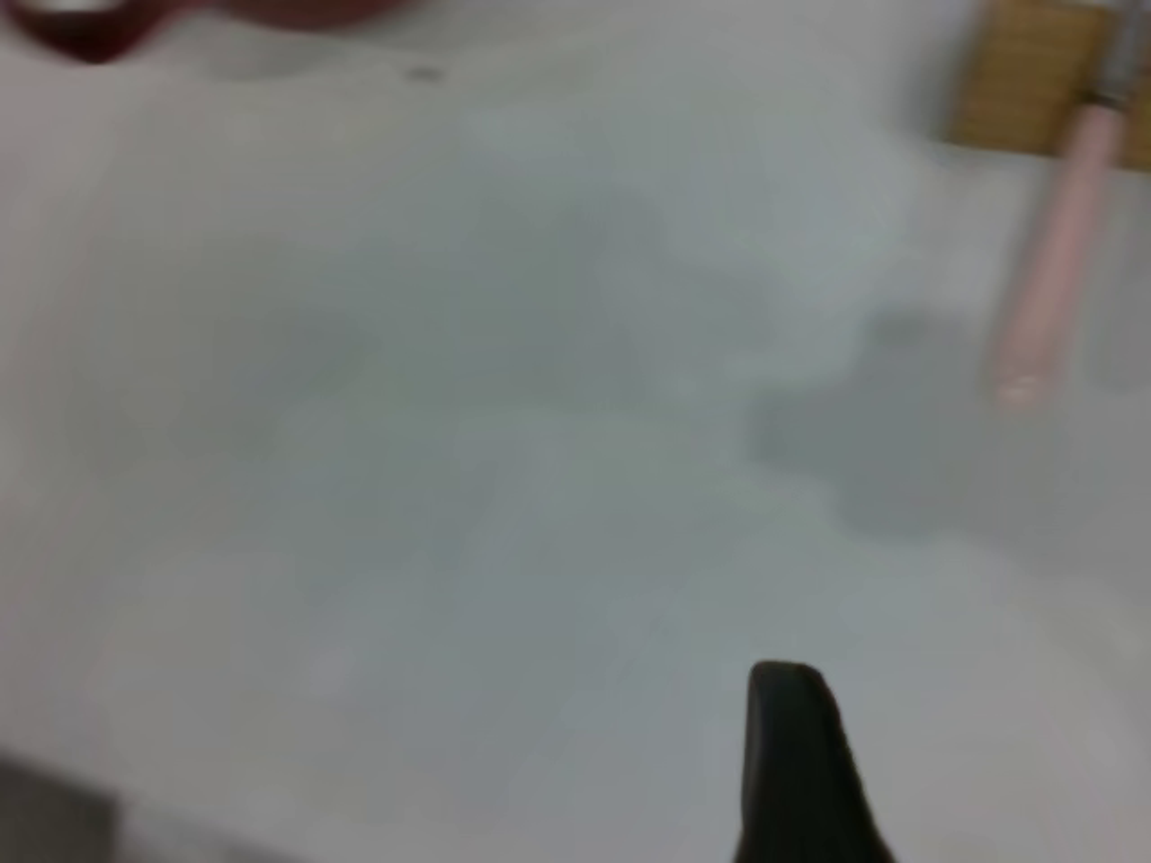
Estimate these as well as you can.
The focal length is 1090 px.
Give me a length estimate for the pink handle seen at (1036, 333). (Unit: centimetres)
8 cm
